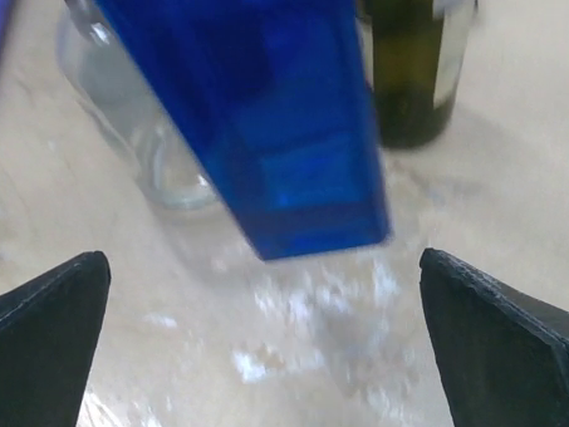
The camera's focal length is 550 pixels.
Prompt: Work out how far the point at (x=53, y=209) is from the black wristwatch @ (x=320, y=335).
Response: I can't spot any black wristwatch.

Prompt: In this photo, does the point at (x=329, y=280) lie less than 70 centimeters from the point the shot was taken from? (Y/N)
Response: Y.

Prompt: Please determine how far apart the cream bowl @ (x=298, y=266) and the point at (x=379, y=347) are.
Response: The camera can't see the cream bowl from here.

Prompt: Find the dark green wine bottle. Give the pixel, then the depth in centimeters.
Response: (x=421, y=0), 27.9 centimeters

